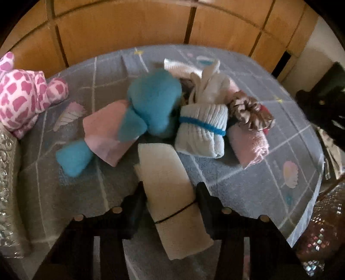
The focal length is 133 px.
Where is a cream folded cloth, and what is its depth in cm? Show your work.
Pixel: (170, 194)
Opposite edges: (146, 207), (194, 189)
Size in pixels = sqrt((194 - 146)**2 + (207 - 189)**2) = 51 px
Physical size ~ 4.2 cm
Distance = focal length * physical size / size in pixels = 133 * 4.2 / 51 = 11.0 cm
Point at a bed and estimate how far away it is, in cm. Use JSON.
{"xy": [248, 177], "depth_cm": 14.5}
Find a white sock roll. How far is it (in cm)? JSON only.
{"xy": [203, 129], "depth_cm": 11.6}
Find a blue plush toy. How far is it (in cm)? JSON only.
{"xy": [151, 108], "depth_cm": 11.0}
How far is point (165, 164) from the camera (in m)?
0.116
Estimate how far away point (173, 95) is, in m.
0.117
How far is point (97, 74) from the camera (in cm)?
19.9
